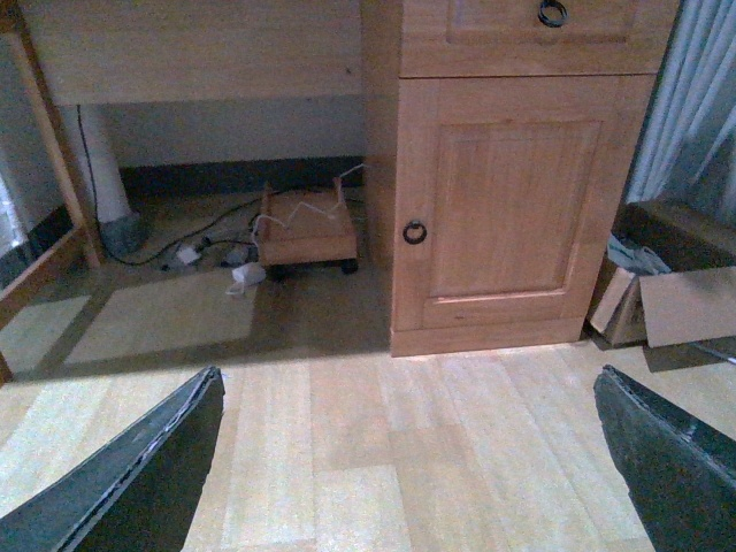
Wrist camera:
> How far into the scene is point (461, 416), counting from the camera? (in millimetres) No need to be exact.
around 809 mm
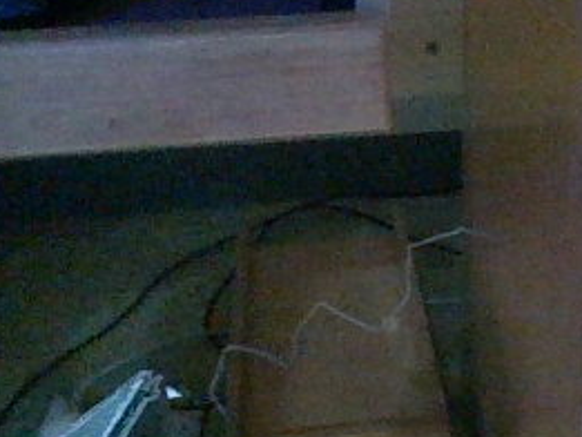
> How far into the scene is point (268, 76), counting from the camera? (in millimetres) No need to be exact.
around 370 mm
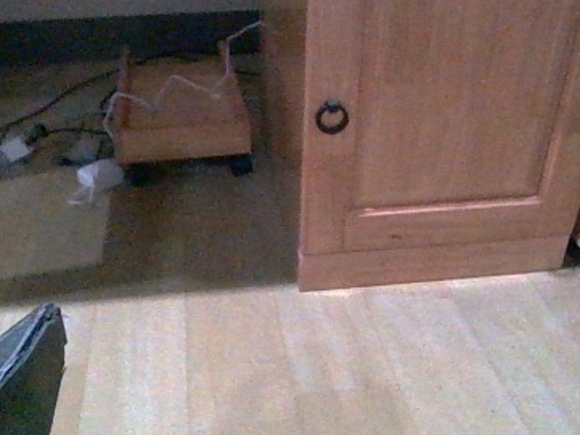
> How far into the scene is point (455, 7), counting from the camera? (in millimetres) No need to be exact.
around 753 mm
